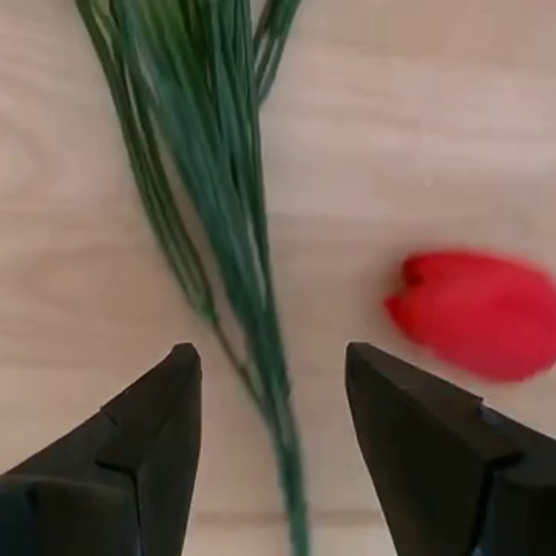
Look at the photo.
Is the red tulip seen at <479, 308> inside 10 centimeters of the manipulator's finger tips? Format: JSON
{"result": true}
